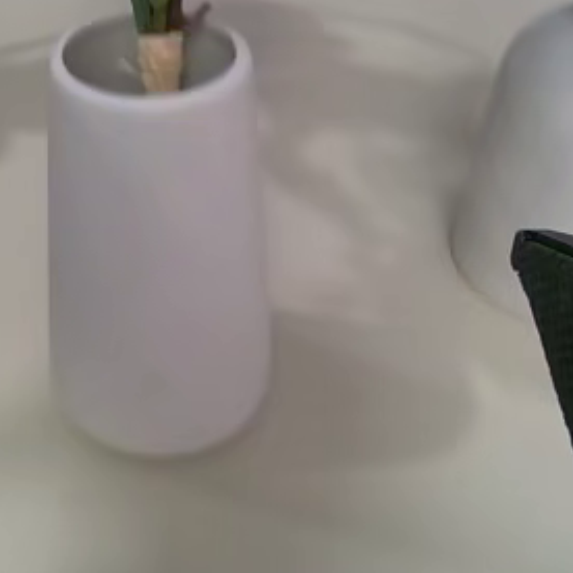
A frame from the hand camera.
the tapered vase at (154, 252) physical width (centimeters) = 7
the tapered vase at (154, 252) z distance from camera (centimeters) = 23
